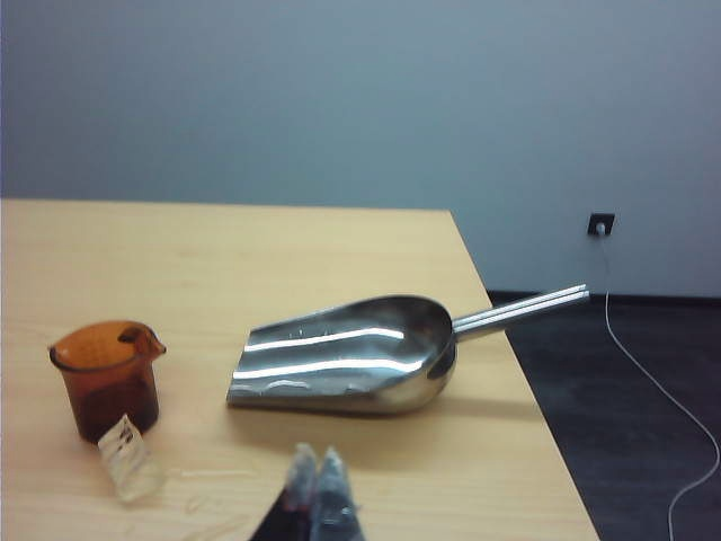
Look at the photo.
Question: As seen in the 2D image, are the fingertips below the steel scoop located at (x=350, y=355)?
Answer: Yes.

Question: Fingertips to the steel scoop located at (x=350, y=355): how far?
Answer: The fingertips are 0.298 metres from the steel scoop located at (x=350, y=355).

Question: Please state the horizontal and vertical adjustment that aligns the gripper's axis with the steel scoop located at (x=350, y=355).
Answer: The alignment correction needed for the steel scoop located at (x=350, y=355) in the gripper's own frame is 0.008 metres to the left and 0.180 metres down.

